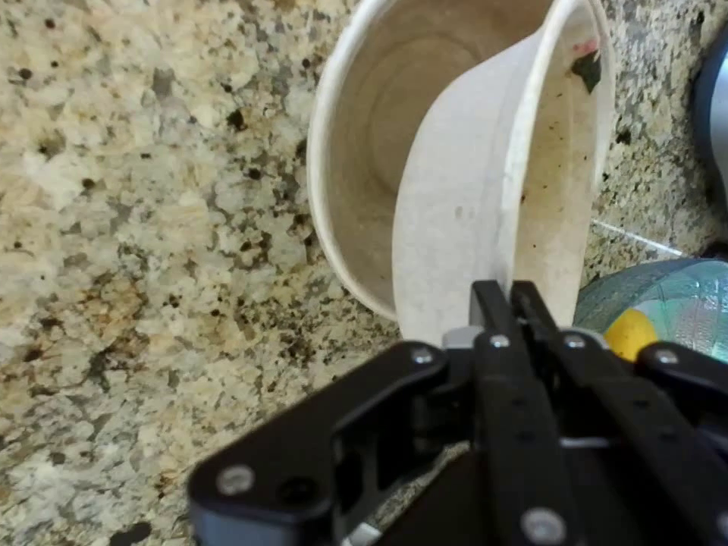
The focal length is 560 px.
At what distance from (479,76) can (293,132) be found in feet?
0.440

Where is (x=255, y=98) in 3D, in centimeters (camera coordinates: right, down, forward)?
(-5.4, -8.8, 28.6)

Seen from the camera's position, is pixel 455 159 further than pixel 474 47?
No

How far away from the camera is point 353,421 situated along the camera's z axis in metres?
0.099

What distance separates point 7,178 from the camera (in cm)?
24.7

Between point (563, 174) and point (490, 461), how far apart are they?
7.98 inches

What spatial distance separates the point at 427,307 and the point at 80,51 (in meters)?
0.181

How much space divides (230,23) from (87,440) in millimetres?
227

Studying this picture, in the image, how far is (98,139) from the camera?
0.258 metres

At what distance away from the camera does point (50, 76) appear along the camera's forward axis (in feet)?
0.791

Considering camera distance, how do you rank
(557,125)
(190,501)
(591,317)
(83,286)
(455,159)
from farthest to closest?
1. (591,317)
2. (83,286)
3. (557,125)
4. (455,159)
5. (190,501)

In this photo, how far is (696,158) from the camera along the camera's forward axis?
20.27 inches

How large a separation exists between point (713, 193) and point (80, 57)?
57.5 cm

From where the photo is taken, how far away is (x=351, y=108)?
302 mm

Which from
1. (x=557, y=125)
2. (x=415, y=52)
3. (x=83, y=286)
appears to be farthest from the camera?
(x=415, y=52)

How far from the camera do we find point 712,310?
46.3cm

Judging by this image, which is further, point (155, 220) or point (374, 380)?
point (155, 220)

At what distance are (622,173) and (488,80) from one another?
0.330 metres

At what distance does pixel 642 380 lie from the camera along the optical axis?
10.1 cm

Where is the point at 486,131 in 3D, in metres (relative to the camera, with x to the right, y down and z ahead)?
(0.039, -0.045, 0.175)

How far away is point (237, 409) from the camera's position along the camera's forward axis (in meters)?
0.352

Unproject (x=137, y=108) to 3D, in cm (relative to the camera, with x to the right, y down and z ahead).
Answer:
(-10.2, -7.5, 26.1)

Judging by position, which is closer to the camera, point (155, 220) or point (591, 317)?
point (155, 220)
